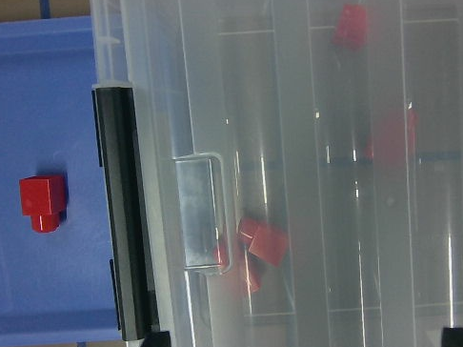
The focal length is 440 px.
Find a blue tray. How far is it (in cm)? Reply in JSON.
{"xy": [36, 288], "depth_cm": 48.6}
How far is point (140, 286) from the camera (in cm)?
29.6
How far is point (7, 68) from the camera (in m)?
0.456
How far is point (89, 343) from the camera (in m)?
0.495
